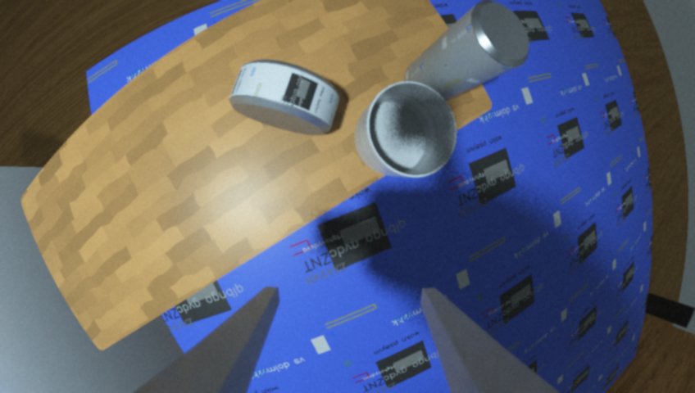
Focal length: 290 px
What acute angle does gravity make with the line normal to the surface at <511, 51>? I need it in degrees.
0
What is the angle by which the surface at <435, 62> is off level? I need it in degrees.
90
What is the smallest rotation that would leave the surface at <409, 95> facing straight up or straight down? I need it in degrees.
88
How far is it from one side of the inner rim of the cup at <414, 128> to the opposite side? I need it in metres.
0.08
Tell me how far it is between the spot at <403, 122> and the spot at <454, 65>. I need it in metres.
0.09
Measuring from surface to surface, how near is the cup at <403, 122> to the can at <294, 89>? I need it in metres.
0.02
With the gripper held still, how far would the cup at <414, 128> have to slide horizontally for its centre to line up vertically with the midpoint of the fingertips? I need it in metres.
0.12
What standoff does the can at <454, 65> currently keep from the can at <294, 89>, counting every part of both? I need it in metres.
0.08
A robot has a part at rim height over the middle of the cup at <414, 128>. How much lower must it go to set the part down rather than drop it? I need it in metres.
0.06
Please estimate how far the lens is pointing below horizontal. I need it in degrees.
79
